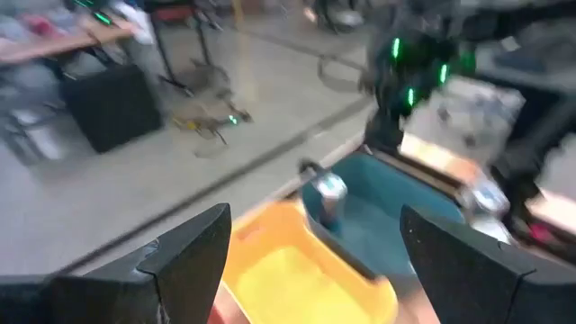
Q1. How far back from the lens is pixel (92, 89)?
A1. ~7.1 feet

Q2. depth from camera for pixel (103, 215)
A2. ~6.1 feet

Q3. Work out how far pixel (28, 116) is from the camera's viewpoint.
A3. ~8.6 feet

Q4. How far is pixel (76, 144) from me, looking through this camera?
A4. ~8.4 feet

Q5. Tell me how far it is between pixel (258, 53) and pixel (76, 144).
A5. ~8.1 feet

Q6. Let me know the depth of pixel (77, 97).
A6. ~7.0 feet

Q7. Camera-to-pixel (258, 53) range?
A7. ~13.2 feet

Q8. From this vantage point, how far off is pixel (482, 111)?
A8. ~7.6 feet

